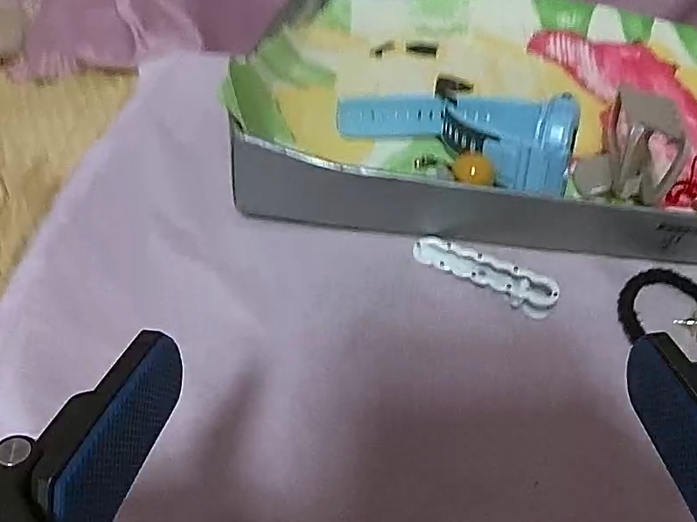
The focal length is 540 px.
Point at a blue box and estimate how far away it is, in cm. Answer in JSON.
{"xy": [546, 142], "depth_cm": 20.9}
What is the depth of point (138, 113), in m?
0.251
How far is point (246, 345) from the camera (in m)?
0.161
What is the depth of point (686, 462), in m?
0.077
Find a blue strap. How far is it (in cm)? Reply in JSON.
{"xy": [391, 115], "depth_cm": 25.3}
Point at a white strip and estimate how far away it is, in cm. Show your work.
Pixel: (488, 274)
Edges: (420, 238), (556, 305)
Size in pixels = sqrt((556 - 420)**2 + (305 - 238)**2) = 152 px
Real size ~ 5.8 cm
Distance from the camera = focal length * real size / size in pixels = 540 * 5.8 / 152 = 20.6 cm
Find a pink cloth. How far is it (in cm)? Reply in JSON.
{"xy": [325, 448], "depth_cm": 13.8}
